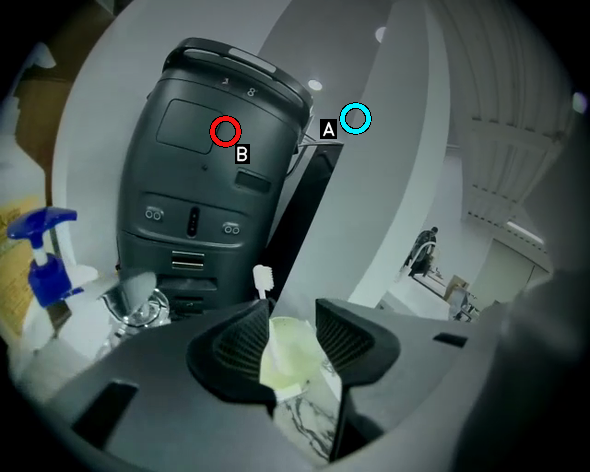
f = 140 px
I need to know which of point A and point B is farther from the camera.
point A
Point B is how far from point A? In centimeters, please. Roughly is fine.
40cm
